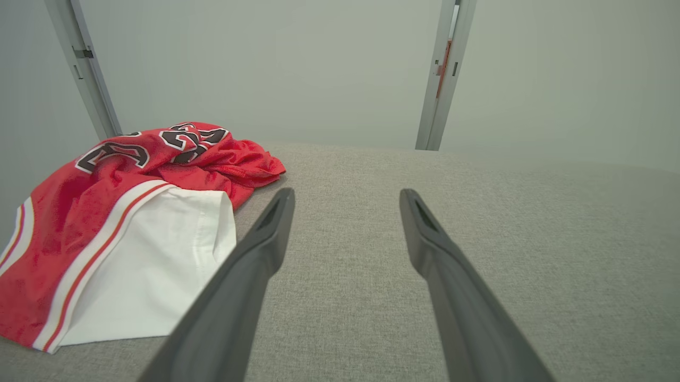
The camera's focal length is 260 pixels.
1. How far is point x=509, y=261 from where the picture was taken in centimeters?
24.8 cm
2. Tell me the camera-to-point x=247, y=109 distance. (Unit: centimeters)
78.2 cm
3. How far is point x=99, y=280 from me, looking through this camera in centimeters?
19.8 cm
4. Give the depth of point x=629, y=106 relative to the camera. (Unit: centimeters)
70.4 cm
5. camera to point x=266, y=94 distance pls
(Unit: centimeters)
75.6 cm
